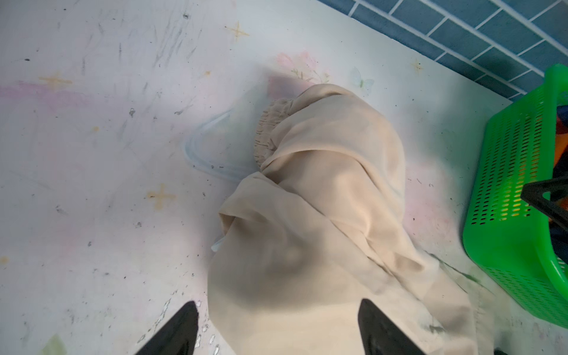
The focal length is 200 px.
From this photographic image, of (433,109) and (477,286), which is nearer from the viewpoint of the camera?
(477,286)

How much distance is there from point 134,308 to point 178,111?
0.595 ft

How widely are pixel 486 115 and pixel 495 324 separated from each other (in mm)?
379

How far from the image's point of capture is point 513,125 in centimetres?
35.9

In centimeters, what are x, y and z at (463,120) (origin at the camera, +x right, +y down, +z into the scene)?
(36.9, -13.4, 39.2)

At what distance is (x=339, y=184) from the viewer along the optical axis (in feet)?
0.46

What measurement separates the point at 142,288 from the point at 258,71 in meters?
0.26

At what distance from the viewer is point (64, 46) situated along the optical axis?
0.634 feet

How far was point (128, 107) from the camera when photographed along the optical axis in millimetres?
200

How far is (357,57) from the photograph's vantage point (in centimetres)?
32.7

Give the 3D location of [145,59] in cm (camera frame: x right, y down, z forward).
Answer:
(-14.2, -13.6, 21.5)

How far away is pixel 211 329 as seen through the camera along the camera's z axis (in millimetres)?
184

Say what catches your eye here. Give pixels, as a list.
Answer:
- beige shorts (322, 214)

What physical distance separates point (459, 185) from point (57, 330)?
54.2cm

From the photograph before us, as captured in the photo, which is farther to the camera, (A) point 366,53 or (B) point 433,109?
(B) point 433,109

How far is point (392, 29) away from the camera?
0.38 metres

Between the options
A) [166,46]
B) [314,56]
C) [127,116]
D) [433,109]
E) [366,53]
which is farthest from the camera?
[433,109]

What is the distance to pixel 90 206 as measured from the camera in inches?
6.87
